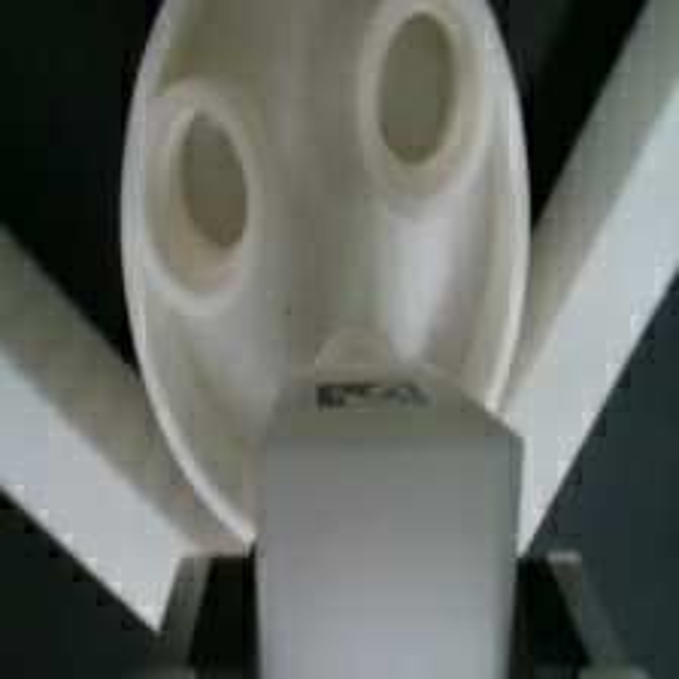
> Work out which of pixel (653,438) and pixel (310,262) is closer to the camera.
pixel (310,262)
> Find the distance between pixel (580,268) and the camera. Answer in centimeters.
12 cm
> Give the depth of pixel (313,186) relative to the camera. Answer in centimeters.
14 cm
> What's the camera's distance to pixel (656,147) in centimeters?
12 cm
> Report the depth value at pixel (395,65). Answer in centimeters.
13 cm
